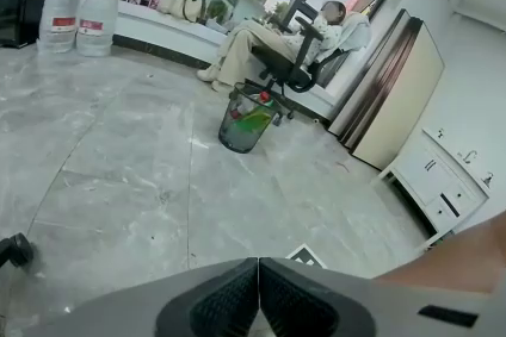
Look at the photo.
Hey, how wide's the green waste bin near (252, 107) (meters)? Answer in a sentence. The green waste bin near (252, 107) measures 0.201 m across.
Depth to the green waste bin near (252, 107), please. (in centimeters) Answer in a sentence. Along the camera's viewing axis, the green waste bin near (252, 107) is 75.1 cm out.
